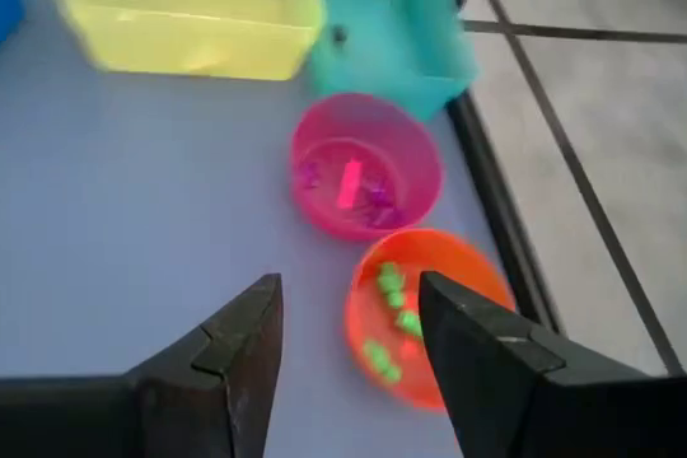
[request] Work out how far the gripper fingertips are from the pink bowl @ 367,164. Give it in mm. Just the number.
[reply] 256
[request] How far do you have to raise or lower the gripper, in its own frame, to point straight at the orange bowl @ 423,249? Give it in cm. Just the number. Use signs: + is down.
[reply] 6.8
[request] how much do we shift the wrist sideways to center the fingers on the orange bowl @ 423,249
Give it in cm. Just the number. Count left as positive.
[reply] -7.3
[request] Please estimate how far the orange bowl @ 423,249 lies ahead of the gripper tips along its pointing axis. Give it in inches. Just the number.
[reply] 7.3
